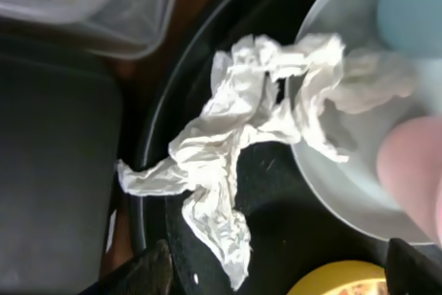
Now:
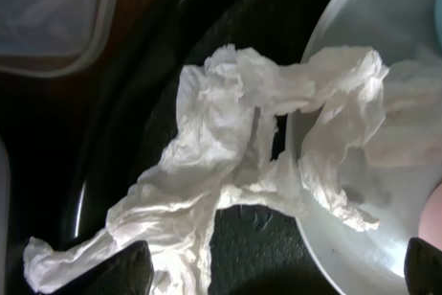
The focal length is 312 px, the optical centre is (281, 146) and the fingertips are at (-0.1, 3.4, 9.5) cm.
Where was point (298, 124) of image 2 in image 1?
[292, 85]
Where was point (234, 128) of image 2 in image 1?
[251, 91]
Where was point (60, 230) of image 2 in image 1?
[135, 161]
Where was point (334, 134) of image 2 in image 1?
[314, 88]
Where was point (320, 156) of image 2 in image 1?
[307, 106]
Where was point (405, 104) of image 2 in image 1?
[358, 71]
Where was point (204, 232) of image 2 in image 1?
[232, 157]
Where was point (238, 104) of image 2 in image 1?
[253, 75]
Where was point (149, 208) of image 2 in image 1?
[197, 139]
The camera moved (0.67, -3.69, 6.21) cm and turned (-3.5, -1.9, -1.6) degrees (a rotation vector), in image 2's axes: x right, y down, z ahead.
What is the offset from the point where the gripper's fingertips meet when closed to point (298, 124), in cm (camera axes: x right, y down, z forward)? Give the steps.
Match in image 1: (292, 85)
Lens distortion: small
With the camera's turn undone = (292, 85) rotated by (3.5, 1.9, 1.6) degrees = (305, 65)
Disparity in y = 65 - 124 = -59 px
Pixels from centre = 65 - 146 = -81 px
Depth = (focal length * move down - pixels from centre * move ahead) / disparity = (312 * (-3.69) - (-81) * 6.21) / (-59) = (-1151.28 - (-503.01)) / (-59) = -648.27 / (-59) = 11.0 cm
Right of the camera = (x - centre x) * depth / focal length = (298 - 281) * 11.0 / 312 = 0.6 cm
Down from the camera = (y - centre y) * depth / focal length = (124 - 146) * 11.0 / 312 = -0.8 cm
Offset = (right, down, depth) - fingertips = (0.6, -0.8, 11.0) - (-0.1, 3.4, 9.5) = (0.7, -4.2, 1.5) cm
Between the fingers? no
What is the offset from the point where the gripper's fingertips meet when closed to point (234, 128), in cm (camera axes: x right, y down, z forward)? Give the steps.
Match in image 1: (251, 91)
Lens distortion: small
With the camera's turn undone = (251, 91) rotated by (3.5, 1.9, 1.6) degrees = (263, 71)
Disparity in y = 71 - 128 = -57 px
Pixels from centre = 71 - 146 = -75 px
Depth = (focal length * move down - pixels from centre * move ahead) / disparity = (312 * (-3.69) - (-75) * 6.21) / (-57) = (-1151.28 - (-465.75)) / (-57) = -685.53 / (-57) = 12.0 cm
Right of the camera = (x - centre x) * depth / focal length = (234 - 281) * 12.0 / 312 = -1.8 cm
Down from the camera = (y - centre y) * depth / focal length = (128 - 146) * 12.0 / 312 = -0.7 cm
Offset = (right, down, depth) - fingertips = (-1.8, -0.7, 12.0) - (-0.1, 3.4, 9.5) = (-1.7, -4.1, 2.5) cm
Between the fingers? no
